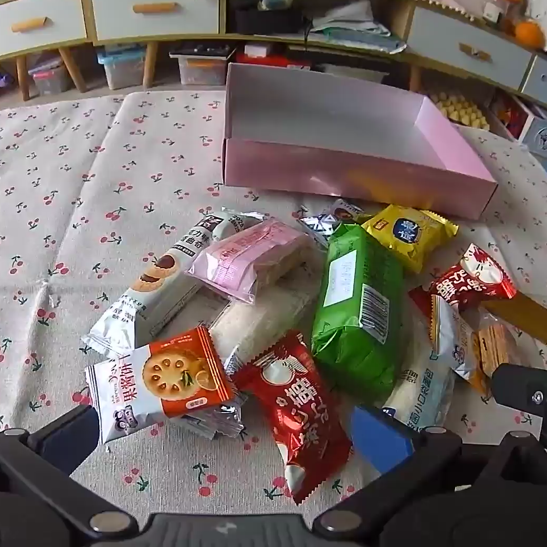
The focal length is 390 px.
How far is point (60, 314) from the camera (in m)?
0.253
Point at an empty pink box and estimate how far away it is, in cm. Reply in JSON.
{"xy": [359, 162], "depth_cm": 27.4}
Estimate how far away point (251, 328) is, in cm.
21.1
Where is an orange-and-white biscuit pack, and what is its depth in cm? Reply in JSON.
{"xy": [165, 385], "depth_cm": 18.6}
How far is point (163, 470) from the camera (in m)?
0.200
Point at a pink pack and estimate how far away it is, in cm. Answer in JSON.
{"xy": [249, 259], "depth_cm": 21.7}
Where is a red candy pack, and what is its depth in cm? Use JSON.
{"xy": [302, 411], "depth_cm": 18.3}
